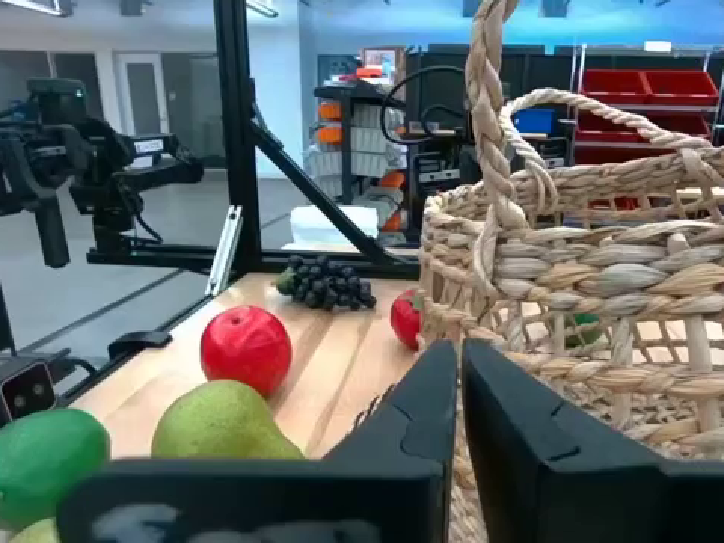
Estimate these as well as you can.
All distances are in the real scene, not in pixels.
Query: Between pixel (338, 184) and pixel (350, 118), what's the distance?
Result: Going straight from pixel (338, 184) to pixel (350, 118) covers 0.36 m.
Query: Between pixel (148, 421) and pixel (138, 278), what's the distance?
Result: Going straight from pixel (148, 421) to pixel (138, 278) covers 3.13 m.
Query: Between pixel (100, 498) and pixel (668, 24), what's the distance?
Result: Going straight from pixel (100, 498) to pixel (668, 24) covers 5.13 m.
